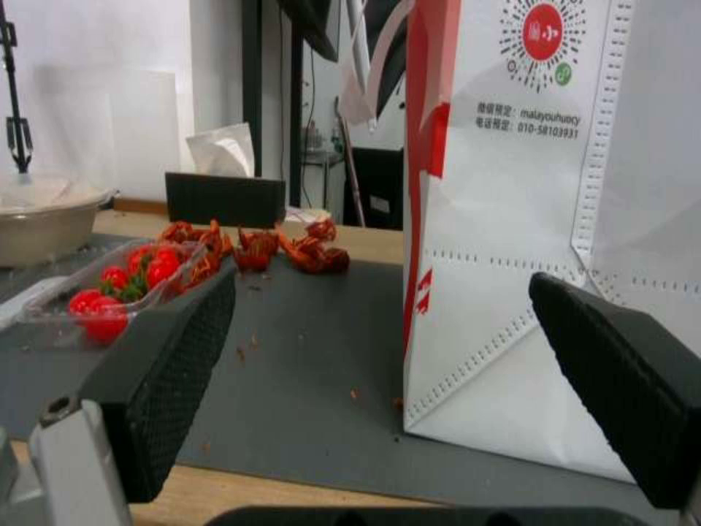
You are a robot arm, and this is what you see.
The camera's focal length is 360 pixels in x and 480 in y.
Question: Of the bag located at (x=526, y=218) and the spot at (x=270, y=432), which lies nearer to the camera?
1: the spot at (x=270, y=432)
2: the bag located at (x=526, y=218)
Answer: 2

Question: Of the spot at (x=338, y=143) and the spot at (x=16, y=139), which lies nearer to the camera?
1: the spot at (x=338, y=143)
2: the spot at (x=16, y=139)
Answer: 2

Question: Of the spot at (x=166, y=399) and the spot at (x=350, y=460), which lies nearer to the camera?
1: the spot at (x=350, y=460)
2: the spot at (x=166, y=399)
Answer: 2

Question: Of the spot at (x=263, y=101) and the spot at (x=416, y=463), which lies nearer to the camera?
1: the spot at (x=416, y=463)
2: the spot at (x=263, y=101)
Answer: 1

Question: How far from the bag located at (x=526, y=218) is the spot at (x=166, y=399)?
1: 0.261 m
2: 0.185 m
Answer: 2

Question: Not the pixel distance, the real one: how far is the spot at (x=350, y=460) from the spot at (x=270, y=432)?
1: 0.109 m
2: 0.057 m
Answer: 2

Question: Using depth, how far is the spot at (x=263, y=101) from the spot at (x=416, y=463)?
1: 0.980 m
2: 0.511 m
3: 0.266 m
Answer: 1

